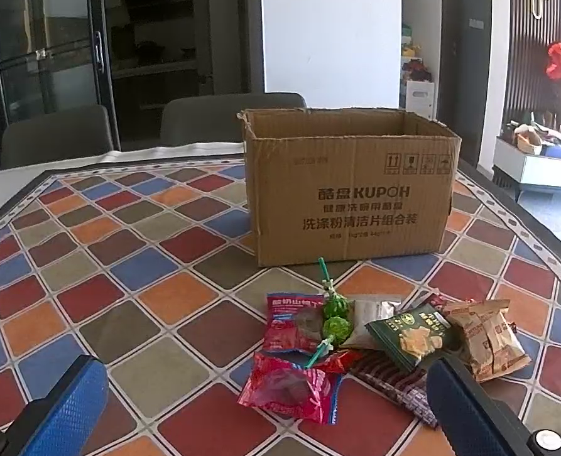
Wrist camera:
Work out which of the spot at (511,46) and the spot at (493,152) is closer to the camera.
=> the spot at (511,46)
Along the viewing direction, how far away is the spot at (446,191)?
=> roughly 0.41 meters
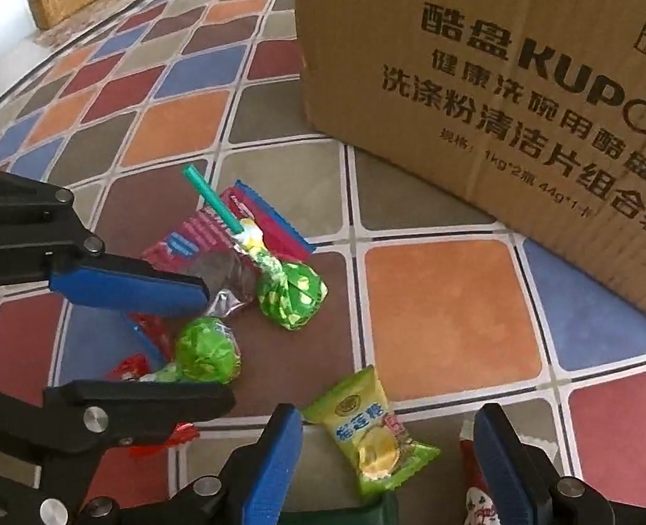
Work out which of the spot at (159,520) and the spot at (82,310) is closer to the camera.
=> the spot at (159,520)
Along the viewing direction, how far away is the spot at (414,169)?
=> roughly 0.18 meters
